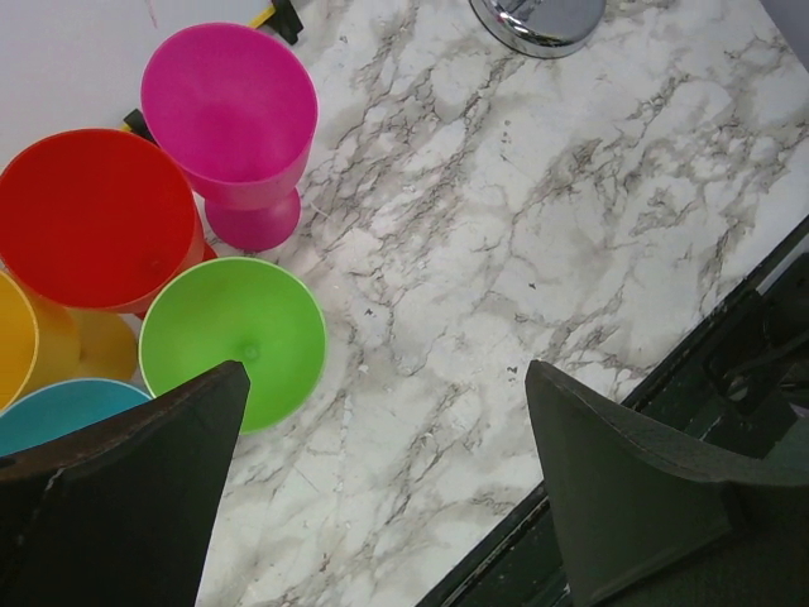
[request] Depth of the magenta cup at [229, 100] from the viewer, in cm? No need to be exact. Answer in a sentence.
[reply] Its depth is about 29 centimetres.
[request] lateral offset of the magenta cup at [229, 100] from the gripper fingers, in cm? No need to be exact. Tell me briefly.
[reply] 10 centimetres to the left or so.
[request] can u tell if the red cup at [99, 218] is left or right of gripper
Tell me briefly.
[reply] left
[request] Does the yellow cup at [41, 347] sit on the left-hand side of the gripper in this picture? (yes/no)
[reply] yes
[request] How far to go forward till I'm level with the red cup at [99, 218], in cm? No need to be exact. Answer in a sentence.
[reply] That'd be 13 centimetres.
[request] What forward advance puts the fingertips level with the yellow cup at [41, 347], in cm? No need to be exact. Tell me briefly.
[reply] Around 4 centimetres forward.
